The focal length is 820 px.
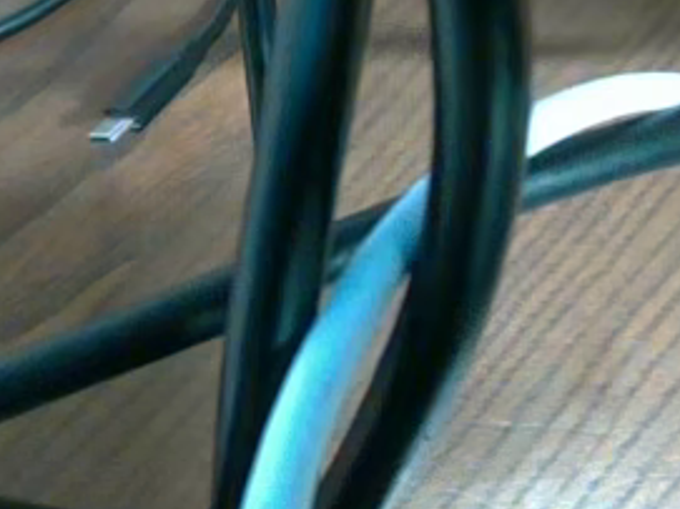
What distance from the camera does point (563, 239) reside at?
17.8 cm

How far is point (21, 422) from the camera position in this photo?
16.6 cm

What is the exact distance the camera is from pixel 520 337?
0.173 meters

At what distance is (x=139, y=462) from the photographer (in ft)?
0.541

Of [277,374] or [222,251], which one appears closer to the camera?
[277,374]

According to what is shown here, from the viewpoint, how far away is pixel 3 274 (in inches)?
6.85

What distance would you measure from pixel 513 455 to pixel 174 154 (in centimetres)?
9.7

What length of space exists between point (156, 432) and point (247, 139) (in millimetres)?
67

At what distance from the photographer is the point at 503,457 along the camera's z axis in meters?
0.167

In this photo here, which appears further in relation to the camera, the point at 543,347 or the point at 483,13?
the point at 543,347

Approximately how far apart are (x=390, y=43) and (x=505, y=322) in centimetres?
6.8

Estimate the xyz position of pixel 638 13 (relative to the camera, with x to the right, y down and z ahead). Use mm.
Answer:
(68, -55, 191)

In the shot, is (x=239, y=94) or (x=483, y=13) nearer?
(x=483, y=13)

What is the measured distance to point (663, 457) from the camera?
16.7cm

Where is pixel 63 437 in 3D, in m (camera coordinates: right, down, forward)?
(-0.058, 0.038, 0.166)

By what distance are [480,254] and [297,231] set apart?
1.5 centimetres

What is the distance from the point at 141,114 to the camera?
0.603 ft

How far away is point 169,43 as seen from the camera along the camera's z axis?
18.8 cm

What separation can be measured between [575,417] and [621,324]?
0.022 meters

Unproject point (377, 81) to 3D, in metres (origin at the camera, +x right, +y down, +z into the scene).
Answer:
(0.008, -0.039, 0.186)
